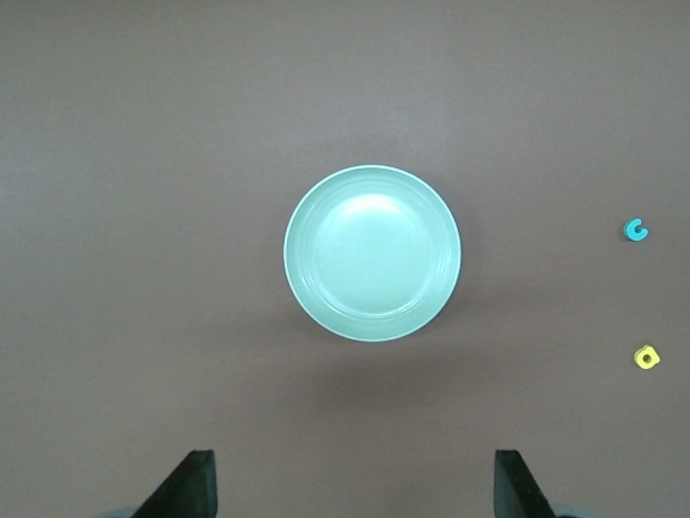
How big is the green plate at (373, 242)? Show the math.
True size ≈ 19.8 cm
Opposite edges: (371, 165), (371, 341)
Apparent size = 341 - 165 = 176 px
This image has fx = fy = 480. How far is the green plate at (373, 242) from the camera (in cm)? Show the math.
Distance = focal length · true size / apparent size = 480 · 19.8 / 176 = 54.0 cm
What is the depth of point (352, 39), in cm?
51.7
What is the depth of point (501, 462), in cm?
14.3
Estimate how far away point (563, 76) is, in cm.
52.3
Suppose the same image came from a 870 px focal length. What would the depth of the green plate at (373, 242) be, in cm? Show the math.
Distance = focal length · true size / apparent size = 870 · 19.8 / 176 = 97.9 cm
